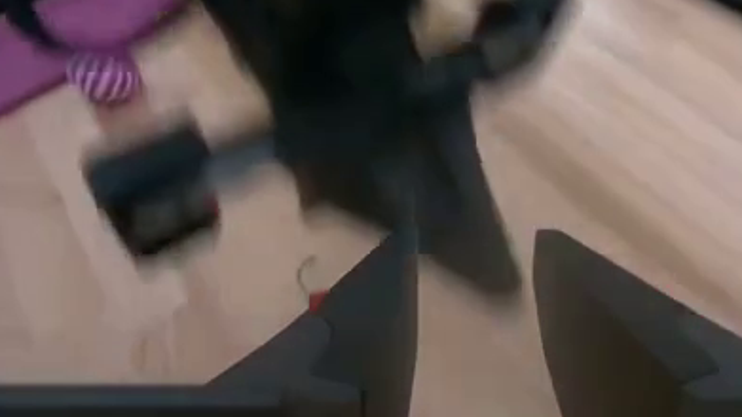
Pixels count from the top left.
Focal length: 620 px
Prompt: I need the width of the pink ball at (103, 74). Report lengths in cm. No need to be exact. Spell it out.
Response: Four centimetres

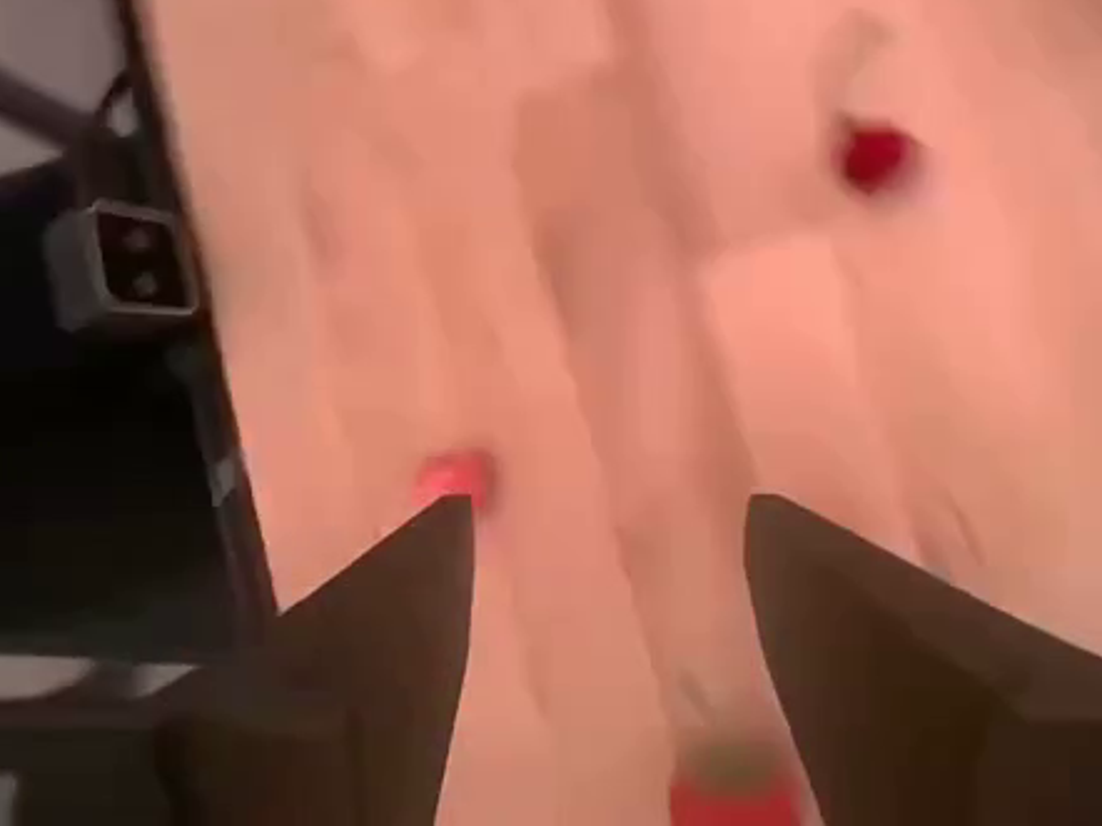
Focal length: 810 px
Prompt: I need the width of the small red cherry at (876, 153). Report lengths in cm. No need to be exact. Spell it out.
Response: Two centimetres

